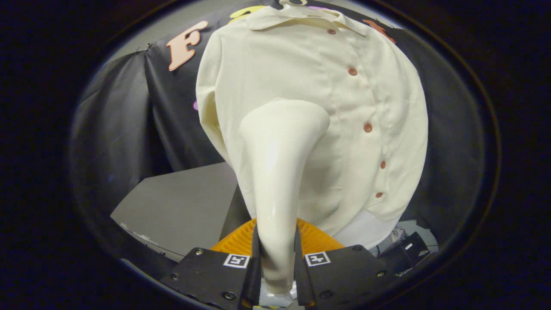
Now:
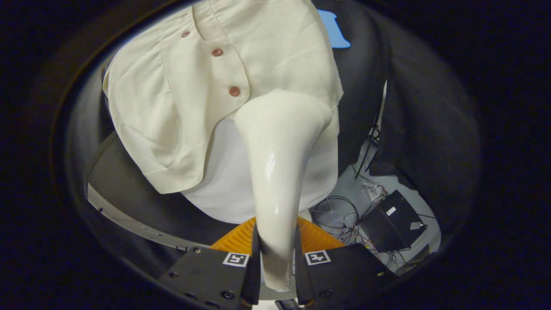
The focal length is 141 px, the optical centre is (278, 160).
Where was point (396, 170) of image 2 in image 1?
[416, 215]
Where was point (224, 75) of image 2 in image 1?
[378, 180]
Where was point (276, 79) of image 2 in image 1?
[395, 183]
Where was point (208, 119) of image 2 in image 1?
[358, 206]
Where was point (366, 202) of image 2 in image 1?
[388, 243]
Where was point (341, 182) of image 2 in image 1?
hidden
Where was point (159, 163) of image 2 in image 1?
hidden
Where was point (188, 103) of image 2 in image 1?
[352, 195]
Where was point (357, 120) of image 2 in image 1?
hidden
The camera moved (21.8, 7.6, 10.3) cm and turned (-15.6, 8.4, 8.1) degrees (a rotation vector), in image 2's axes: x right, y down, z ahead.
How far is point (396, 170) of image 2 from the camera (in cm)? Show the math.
Match in image 1: (416, 215)
Lens distortion: too large to triangulate
Depth by eye ~ 93.8 cm
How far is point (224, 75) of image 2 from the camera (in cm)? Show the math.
Match in image 1: (378, 180)
Lens distortion: too large to triangulate
Depth by eye ~ 13.2 cm
